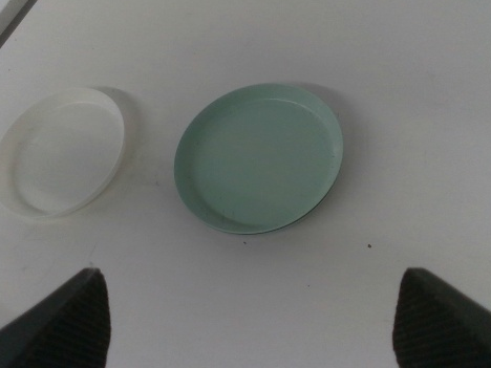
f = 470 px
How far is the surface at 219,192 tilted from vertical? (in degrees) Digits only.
89
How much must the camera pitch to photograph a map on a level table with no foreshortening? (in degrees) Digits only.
30
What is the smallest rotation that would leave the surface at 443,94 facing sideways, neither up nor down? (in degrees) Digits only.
90
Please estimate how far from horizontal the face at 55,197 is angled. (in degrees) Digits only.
1
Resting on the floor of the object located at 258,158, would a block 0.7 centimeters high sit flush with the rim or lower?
Yes.
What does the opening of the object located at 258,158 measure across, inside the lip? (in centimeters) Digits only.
17.5
